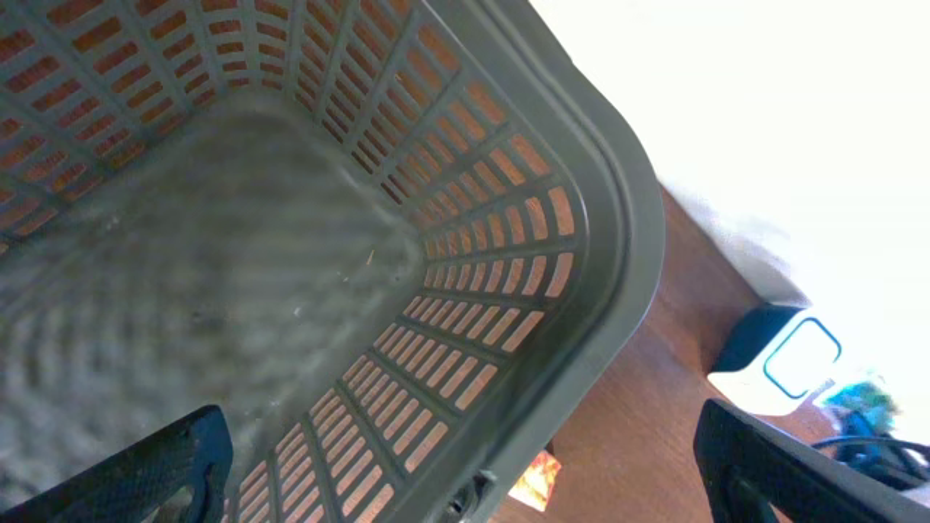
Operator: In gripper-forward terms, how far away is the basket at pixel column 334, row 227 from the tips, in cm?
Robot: about 31.8 cm
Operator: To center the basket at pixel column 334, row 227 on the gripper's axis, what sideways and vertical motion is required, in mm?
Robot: left by 117 mm, then down by 83 mm
